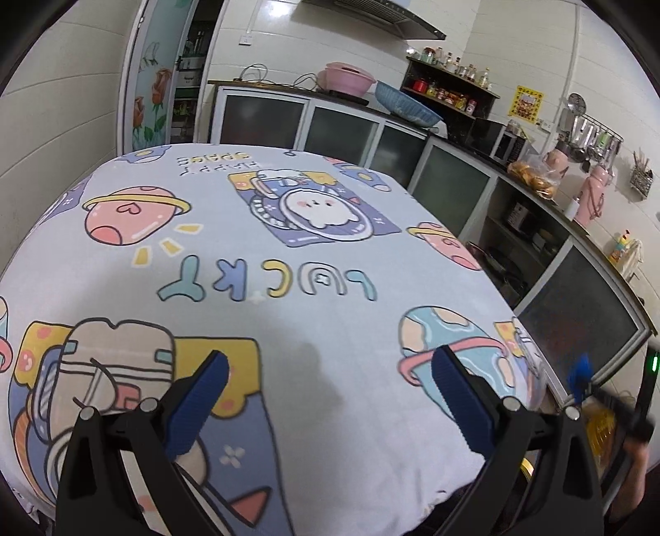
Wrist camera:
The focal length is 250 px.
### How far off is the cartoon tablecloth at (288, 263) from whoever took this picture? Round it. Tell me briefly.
Roughly 29 cm from the viewpoint.

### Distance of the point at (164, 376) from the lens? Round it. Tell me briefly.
Depth: 15 cm.

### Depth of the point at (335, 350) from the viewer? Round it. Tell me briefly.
Somewhere near 22 cm.

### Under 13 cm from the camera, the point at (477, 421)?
Yes

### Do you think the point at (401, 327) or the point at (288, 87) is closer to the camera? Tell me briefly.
Pretty sure it's the point at (401, 327).

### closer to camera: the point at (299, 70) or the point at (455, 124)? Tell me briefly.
The point at (299, 70), I think.

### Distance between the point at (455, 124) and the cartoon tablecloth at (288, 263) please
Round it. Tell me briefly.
I'd say 234 cm.

